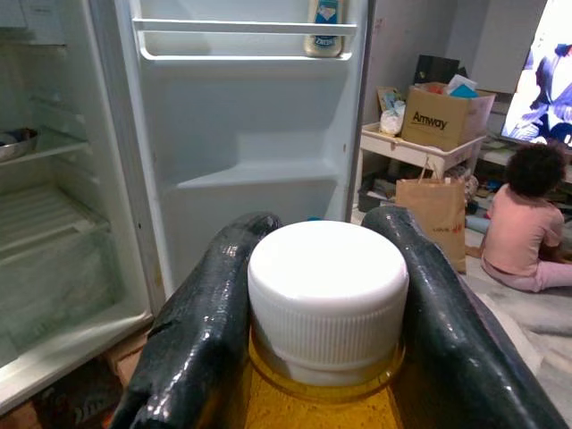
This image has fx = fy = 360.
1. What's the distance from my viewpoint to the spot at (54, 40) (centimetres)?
60.0 cm
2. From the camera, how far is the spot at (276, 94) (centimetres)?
62.1 cm
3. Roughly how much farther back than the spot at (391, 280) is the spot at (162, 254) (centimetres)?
59.5 cm
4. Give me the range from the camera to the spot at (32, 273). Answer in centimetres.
69.0 cm
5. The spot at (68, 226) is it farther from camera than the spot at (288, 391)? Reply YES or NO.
YES
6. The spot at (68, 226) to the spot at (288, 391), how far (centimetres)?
79.4 cm
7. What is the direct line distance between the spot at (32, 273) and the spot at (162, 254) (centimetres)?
27.0 cm
